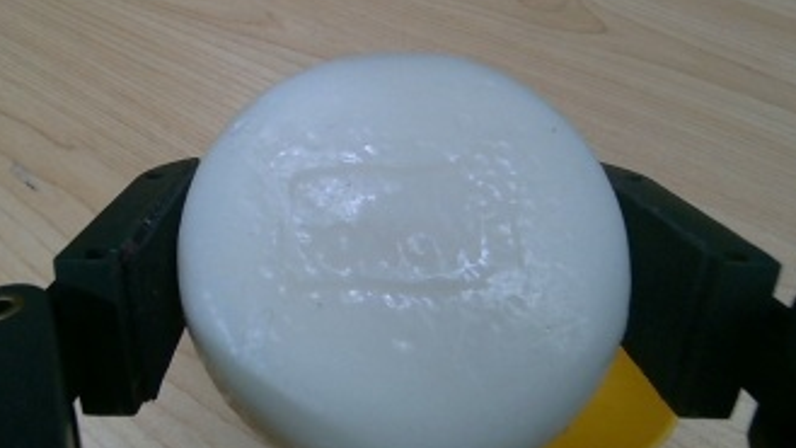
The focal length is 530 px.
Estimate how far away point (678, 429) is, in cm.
15.7
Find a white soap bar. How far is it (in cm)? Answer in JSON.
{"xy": [405, 253], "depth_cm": 7.0}
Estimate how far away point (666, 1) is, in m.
0.228
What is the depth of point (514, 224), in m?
0.072
